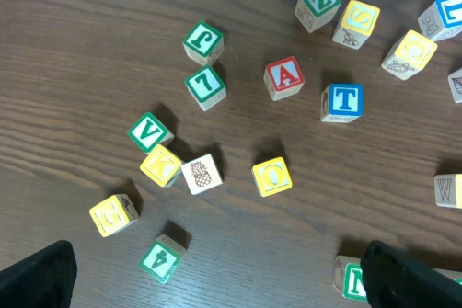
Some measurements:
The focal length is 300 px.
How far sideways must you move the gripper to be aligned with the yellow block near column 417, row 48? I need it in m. right 0.189 m
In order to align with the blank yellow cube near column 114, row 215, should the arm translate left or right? left
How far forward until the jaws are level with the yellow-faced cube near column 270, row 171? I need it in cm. 16.8 cm
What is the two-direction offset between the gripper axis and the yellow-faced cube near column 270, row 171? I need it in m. right 0.050 m / down 0.064 m
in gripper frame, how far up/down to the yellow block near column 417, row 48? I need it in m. up 0.038 m
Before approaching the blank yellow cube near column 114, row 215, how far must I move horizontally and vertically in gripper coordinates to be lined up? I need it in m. left 0.094 m / down 0.104 m
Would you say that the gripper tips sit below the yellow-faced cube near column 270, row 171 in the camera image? yes
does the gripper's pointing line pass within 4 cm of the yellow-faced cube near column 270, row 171 no
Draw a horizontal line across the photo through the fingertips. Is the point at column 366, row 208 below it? no
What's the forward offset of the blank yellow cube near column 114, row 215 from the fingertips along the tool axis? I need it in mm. 154 mm
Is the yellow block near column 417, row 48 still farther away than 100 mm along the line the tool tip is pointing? yes
